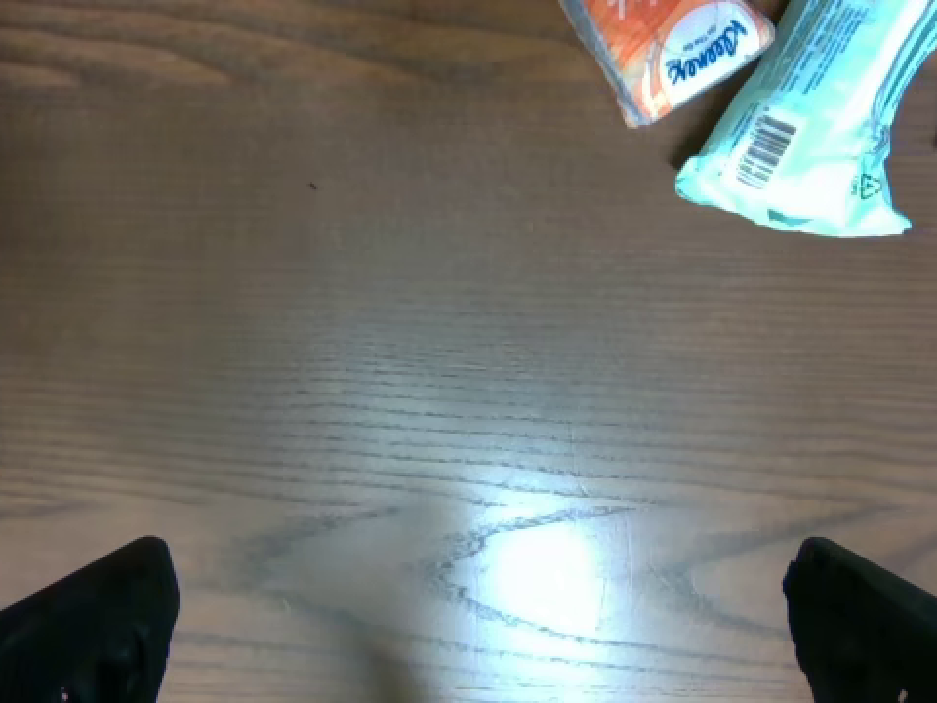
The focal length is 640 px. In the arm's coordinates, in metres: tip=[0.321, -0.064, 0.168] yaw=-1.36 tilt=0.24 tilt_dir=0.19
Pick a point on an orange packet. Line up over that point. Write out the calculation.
Orange packet: pixel (668, 45)
Where the gripper would land: (470, 342)
Gap right in the image ≈ 0.064 m
Gap up in the image ≈ 0.109 m
Image right, in the arm's axes = (cos(yaw), sin(yaw)) = (cos(-1.36), sin(-1.36)) = (0.209, -0.978)
Image up, in the arm's axes = (-sin(yaw), cos(yaw)) = (0.978, 0.209)
Move = gap right × image right + gap up × image up = 0.064 × (0.209, -0.978) + 0.109 × (0.978, 0.209) = (0.120, -0.040) m
New position = tip + move = (0.321, -0.064) + (0.120, -0.040) = (0.441, -0.104) m
Length of the move = √(0.120² + (-0.040)²) = 0.126 m
Already lined up (within 0.02 m)? 0.126 ≥ 0.02, so no
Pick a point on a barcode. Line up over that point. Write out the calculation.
Barcode: pixel (772, 129)
Where the gripper would land: (470, 342)
Gap right in the image ≈ 0.102 m
Gap up in the image ≈ 0.084 m
Image right, in the arm's axes = (cos(yaw), sin(yaw)) = (cos(-1.36), sin(-1.36)) = (0.209, -0.978)
Image up, in the arm's axes = (-sin(yaw), cos(yaw)) = (0.978, 0.209)
Move = gap right × image right + gap up × image up = 0.102 × (0.209, -0.978) + 0.084 × (0.978, 0.209) = (0.103, -0.082) m
New position = tip + move = (0.321, -0.064) + (0.103, -0.082) = (0.424, -0.146) m
Length of the move = √(0.103² + (-0.082)²) = 0.132 m
Already lined up (within 0.02 m)? 0.132 ≥ 0.02, so no
